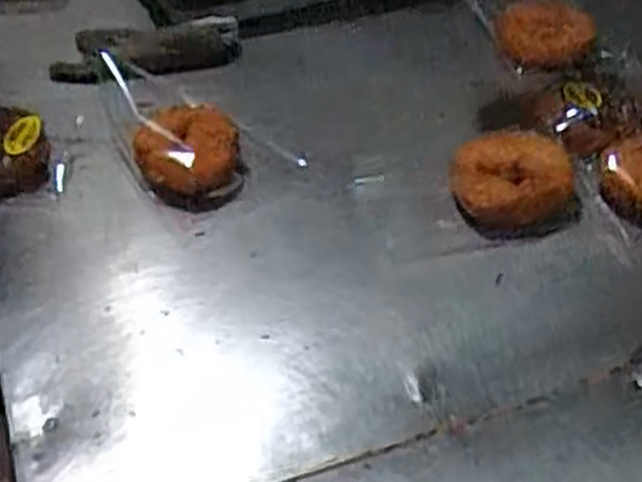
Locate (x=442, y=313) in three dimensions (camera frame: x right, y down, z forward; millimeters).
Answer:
(91, 54, 658)

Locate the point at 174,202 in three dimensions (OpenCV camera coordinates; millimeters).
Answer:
(-127, -33, 765)

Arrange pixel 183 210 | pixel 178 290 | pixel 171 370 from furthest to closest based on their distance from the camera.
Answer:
pixel 183 210 → pixel 178 290 → pixel 171 370

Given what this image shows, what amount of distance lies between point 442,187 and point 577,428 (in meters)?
0.240

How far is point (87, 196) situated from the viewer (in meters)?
0.781

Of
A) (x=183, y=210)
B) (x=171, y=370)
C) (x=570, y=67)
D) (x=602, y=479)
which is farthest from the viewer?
(x=570, y=67)

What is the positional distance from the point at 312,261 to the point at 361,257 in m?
0.039

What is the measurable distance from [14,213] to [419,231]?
35.0cm

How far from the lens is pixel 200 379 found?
1.995 feet

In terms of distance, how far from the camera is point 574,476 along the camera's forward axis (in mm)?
556

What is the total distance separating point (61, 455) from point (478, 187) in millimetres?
383

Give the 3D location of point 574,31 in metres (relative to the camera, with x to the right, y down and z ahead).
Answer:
(0.261, -0.215, 0.907)

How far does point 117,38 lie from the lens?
93.2cm

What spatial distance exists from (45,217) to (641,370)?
50.0cm

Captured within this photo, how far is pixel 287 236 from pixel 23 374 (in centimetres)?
23.2

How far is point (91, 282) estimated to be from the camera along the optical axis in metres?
0.698

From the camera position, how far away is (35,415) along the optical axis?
1.932 feet

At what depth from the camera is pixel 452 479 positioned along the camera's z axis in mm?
549

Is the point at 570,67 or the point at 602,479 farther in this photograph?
the point at 570,67

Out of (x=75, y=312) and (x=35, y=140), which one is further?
(x=35, y=140)

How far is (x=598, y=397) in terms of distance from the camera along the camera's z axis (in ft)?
1.984

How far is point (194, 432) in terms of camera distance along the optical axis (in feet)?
1.903
